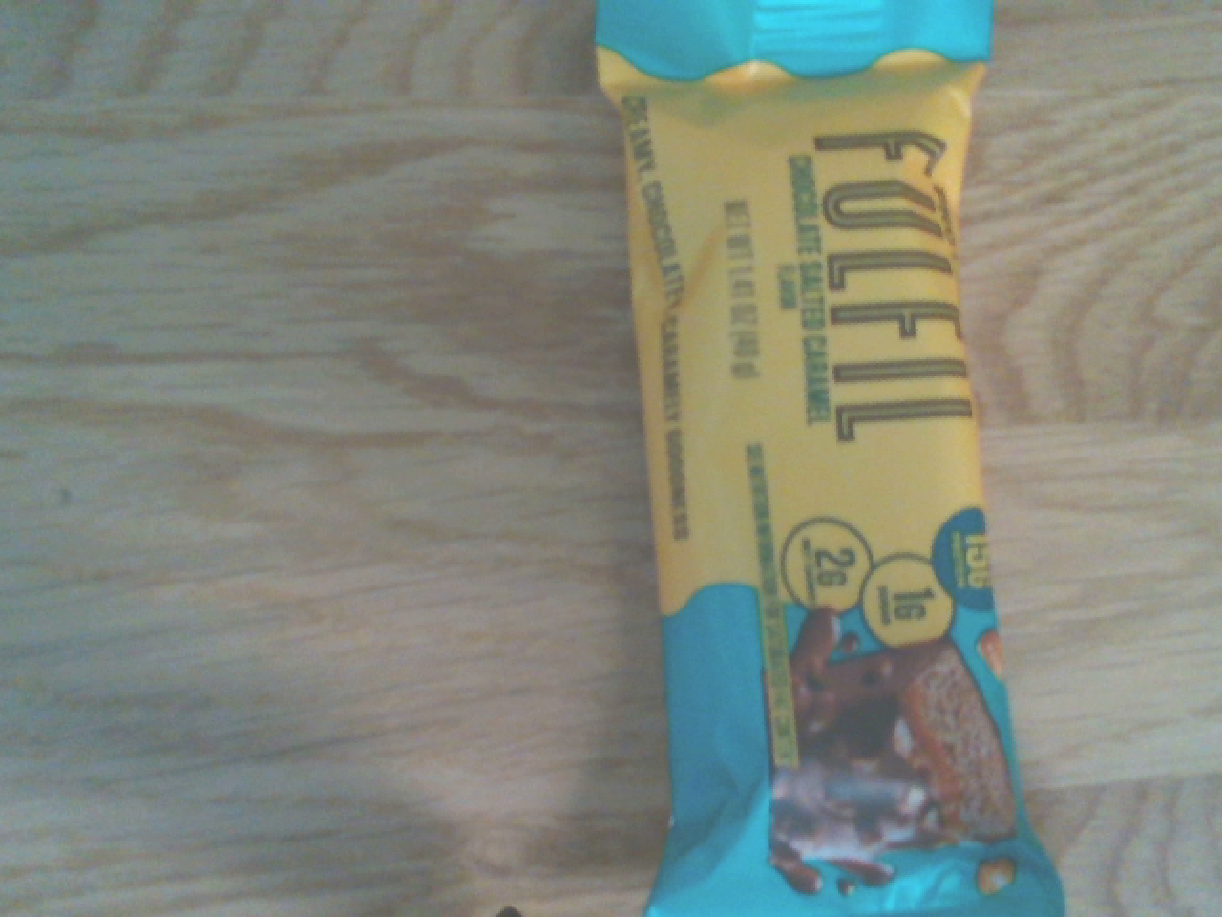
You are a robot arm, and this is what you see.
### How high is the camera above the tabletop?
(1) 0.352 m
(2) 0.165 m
2

